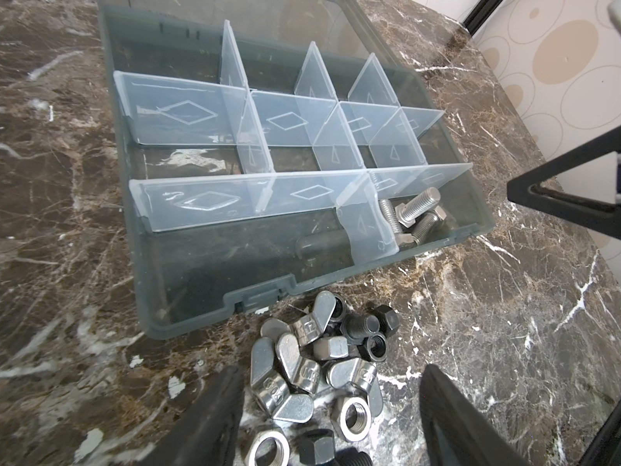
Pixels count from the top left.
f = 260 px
**If I tell someone standing where the camera is to look left of the long silver screw near [424, 201] to find the dark fastener near [316, 447], is that correct advice? Format: JSON**
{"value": "yes"}

**Which way, left or right, would the long silver screw near [424, 201] travel in the picture if someone kicked it straight away from the dark fastener near [316, 447]? Format: JSON**
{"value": "right"}

**Which direction in the picture, right or left, would the translucent plastic divider near [373, 88] travel if it were pushed directly toward the gripper? Format: JSON**
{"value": "left"}

**Suppose both were swapped for identical balls at the same spots. Which ball would appear tinier, the dark fastener near [316, 447] or the translucent plastic divider near [373, 88]? Format: JSON**
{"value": "the translucent plastic divider"}

